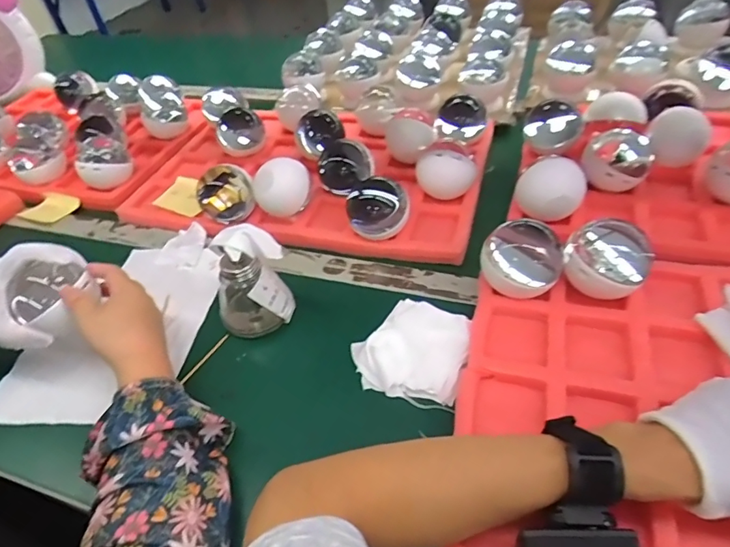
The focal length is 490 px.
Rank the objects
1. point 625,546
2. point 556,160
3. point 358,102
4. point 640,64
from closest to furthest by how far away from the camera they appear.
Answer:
point 625,546 → point 556,160 → point 640,64 → point 358,102

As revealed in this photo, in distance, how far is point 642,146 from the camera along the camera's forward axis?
57.7 cm

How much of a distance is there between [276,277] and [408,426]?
8.12 inches

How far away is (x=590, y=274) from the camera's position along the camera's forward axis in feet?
1.481

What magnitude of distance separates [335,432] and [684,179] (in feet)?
1.768

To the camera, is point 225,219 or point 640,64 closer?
point 225,219

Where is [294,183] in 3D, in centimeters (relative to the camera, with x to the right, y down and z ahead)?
(-9.0, -11.5, 61.8)

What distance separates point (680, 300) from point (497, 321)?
6.90 inches

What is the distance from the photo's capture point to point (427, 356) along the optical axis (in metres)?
0.471

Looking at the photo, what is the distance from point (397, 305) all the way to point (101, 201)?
505 mm

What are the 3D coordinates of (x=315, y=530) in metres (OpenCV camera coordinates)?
(-0.029, 0.152, 0.287)

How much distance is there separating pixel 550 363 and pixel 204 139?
2.168ft

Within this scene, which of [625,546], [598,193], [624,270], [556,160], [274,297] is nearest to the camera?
[625,546]

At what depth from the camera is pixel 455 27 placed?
96.6 centimetres

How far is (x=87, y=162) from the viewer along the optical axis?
2.346 ft

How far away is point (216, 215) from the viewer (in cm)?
64.7

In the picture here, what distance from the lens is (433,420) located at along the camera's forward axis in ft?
1.414

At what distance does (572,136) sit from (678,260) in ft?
0.714

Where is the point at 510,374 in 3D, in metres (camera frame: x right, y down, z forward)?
(0.128, 0.089, 0.428)

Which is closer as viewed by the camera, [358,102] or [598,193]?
[598,193]

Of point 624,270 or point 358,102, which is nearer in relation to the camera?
point 624,270

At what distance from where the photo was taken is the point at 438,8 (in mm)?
1043

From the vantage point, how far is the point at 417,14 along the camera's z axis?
3.404 feet
